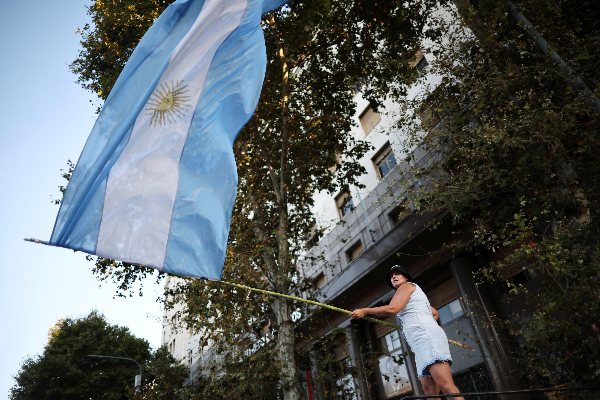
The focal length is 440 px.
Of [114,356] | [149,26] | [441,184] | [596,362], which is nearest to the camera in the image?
[596,362]

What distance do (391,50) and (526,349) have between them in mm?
9004

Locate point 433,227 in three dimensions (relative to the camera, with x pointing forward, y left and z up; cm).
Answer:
(779, -237, -50)

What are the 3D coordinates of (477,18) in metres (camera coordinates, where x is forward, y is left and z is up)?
(8.56, -3.48, 3.55)

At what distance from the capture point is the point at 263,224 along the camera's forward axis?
12672mm

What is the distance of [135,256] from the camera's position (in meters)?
4.50

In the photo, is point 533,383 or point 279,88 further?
point 279,88

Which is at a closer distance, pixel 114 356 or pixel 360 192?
pixel 360 192

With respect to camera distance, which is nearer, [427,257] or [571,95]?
[571,95]

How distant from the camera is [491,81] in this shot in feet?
24.3

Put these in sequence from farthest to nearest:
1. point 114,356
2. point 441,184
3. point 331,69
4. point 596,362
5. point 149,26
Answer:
point 114,356 → point 331,69 → point 149,26 → point 441,184 → point 596,362

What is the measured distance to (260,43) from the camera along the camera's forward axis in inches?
212

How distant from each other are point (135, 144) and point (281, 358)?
21.4 ft

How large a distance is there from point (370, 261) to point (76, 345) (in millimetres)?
20686

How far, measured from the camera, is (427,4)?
41.7 ft

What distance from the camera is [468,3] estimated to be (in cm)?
908

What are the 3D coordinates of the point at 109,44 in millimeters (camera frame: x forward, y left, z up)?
(12438, 5424, 4423)

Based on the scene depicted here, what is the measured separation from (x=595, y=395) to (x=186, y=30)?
7097mm

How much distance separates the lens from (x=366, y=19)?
533 inches

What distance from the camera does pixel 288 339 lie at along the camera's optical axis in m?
9.98

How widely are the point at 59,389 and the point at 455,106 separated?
25321 mm

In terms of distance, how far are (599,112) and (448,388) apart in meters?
4.47

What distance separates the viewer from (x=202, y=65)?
535cm
